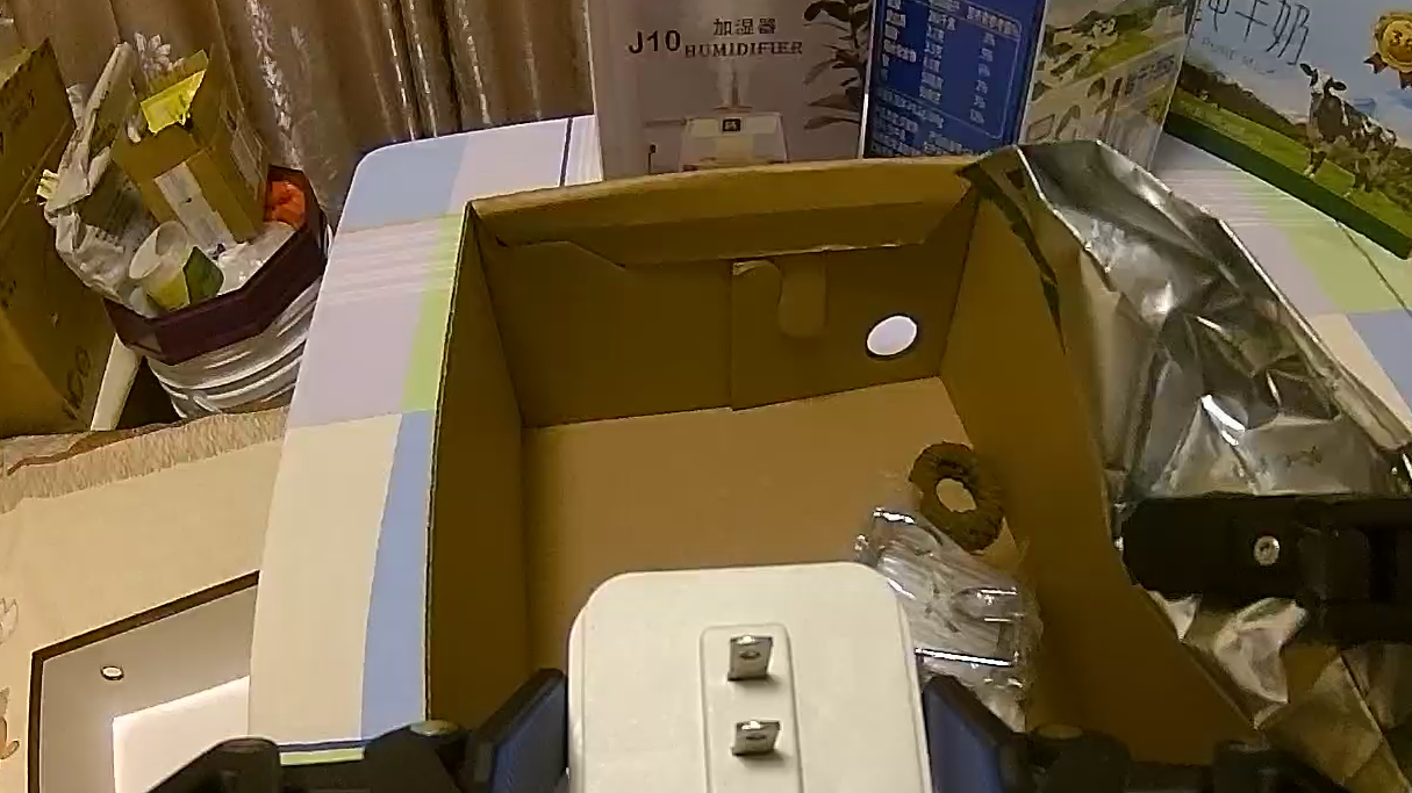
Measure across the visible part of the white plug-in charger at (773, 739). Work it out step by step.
Real size ≈ 5.5 cm
Endpoints: (569, 750), (923, 732)
Size in the image = √((923 − 569)² + (750 − 732)²) = 354 px
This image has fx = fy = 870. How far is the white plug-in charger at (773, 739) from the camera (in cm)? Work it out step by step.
Distance = focal length × real size ÷ size in the image = 870 × 5.5 ÷ 354 = 13.5 cm
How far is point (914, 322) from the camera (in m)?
0.391
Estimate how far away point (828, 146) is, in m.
0.420
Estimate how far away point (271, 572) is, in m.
0.350
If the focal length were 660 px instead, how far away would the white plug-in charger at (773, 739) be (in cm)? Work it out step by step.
Distance = focal length × real size ÷ size in the image = 660 × 5.5 ÷ 354 = 10.3 cm
